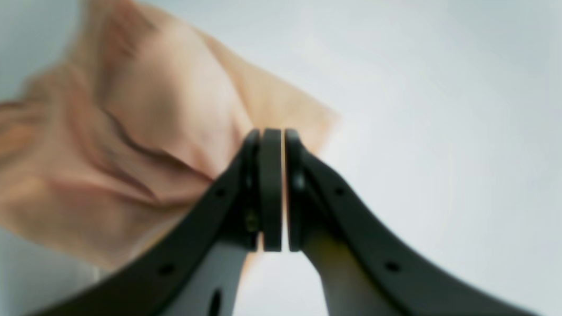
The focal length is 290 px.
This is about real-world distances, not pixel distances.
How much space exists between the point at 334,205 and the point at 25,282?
230mm

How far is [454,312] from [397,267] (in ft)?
0.04

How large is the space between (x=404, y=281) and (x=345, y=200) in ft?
0.10

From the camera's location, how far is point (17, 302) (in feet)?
0.62

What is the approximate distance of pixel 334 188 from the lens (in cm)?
8.4

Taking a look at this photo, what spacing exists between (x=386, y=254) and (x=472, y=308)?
0.055 feet

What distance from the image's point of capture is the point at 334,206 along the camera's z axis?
2.99 inches

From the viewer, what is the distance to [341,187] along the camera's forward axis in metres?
0.09

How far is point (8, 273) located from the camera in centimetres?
19.2

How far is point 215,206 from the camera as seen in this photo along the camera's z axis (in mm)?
78

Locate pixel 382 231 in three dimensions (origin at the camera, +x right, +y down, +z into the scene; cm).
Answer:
(2.4, 1.7, 6.7)

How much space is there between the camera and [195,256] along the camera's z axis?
0.06 meters

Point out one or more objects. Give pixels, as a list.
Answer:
- shirt (100, 147)

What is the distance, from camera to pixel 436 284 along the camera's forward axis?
0.171 feet

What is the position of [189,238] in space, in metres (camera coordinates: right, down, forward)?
(-0.021, 0.019, 0.066)
